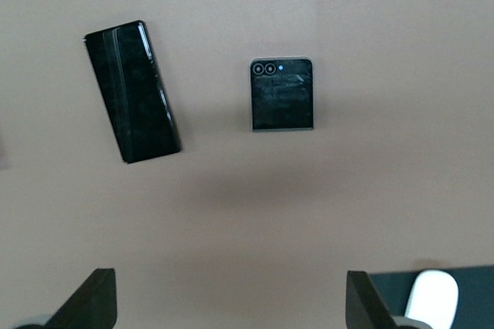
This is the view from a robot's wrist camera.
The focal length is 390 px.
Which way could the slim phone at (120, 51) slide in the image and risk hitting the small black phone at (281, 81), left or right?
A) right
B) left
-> A
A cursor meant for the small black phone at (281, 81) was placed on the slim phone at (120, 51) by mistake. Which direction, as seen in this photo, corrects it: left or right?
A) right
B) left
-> A
